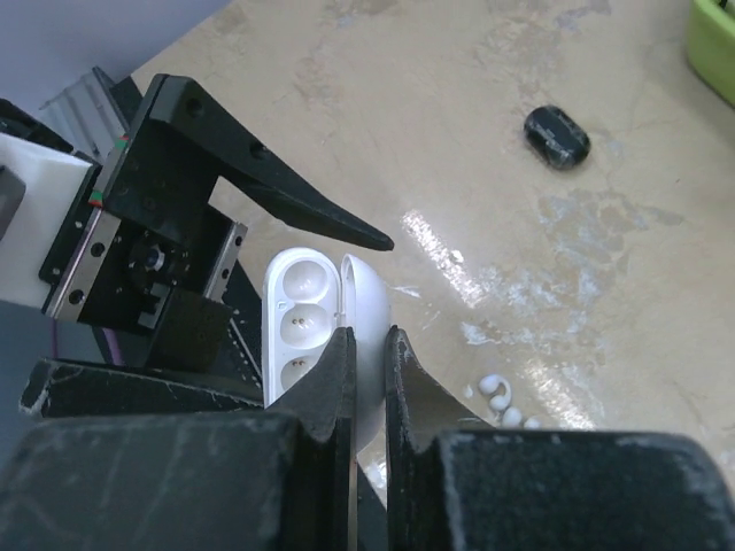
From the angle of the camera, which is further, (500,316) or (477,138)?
(477,138)

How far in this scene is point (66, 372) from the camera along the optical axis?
16.1 cm

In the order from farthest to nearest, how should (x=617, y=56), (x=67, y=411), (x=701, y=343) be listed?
(x=617, y=56) > (x=701, y=343) > (x=67, y=411)

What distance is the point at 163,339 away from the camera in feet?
0.688

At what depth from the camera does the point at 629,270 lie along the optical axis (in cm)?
36.8

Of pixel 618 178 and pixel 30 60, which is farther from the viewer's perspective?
pixel 30 60

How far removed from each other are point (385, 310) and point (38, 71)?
0.672 metres

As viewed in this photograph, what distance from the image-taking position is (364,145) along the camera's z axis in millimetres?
469

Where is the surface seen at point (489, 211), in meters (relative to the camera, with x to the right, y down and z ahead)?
(0.103, -0.065, 0.413)

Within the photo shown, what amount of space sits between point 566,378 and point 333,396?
314 millimetres

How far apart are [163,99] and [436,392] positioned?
0.517ft

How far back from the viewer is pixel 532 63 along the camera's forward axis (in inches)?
17.85

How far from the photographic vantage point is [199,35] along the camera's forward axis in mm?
588

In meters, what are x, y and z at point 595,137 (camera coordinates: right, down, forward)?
(0.201, -0.134, 0.412)

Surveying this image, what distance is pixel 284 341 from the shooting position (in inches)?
5.76

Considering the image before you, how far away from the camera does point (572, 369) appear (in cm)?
35.5

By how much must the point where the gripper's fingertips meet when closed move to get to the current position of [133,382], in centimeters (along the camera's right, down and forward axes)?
(-9.5, 2.2, 2.8)

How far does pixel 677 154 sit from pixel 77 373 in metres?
0.458

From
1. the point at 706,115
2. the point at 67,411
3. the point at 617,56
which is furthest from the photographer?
the point at 617,56

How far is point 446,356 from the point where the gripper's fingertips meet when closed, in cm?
24.4

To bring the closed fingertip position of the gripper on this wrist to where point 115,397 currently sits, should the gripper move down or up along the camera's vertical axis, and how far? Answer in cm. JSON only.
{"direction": "down", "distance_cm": 2.7}

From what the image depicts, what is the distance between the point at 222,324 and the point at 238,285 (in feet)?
0.702

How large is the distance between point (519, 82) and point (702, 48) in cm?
15.0

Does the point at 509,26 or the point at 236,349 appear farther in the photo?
the point at 509,26

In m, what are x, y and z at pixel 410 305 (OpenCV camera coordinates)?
(0.030, 0.021, 0.403)

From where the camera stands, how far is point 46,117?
59.9cm

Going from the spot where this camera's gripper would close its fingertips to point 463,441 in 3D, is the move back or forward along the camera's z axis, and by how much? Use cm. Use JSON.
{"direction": "back", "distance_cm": 11.6}
